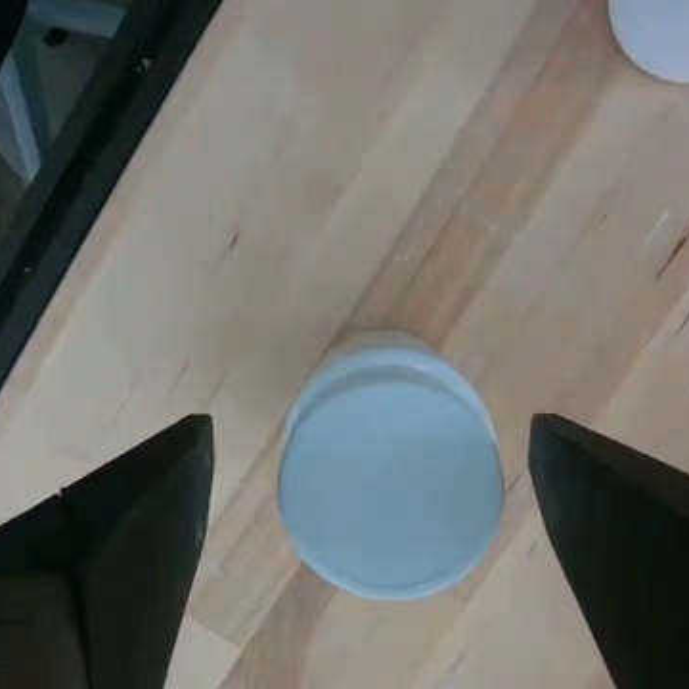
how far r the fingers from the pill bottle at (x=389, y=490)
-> 1.4cm
